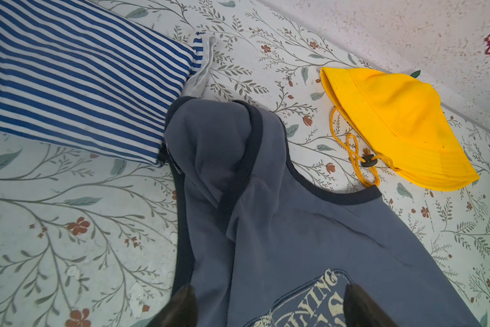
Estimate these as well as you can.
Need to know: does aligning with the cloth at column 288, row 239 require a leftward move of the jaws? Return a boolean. false
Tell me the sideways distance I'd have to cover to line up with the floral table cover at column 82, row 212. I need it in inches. 7in left, roughly.
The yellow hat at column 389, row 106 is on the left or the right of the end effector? My answer: right.
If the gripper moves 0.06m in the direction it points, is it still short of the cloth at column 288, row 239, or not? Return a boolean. true
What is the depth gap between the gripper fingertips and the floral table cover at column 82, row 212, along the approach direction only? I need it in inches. About 4in, forward only.
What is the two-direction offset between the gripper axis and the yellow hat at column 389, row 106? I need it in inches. It's 7in right and 1in up.
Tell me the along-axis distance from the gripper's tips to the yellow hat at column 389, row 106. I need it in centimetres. 28cm along the approach axis.
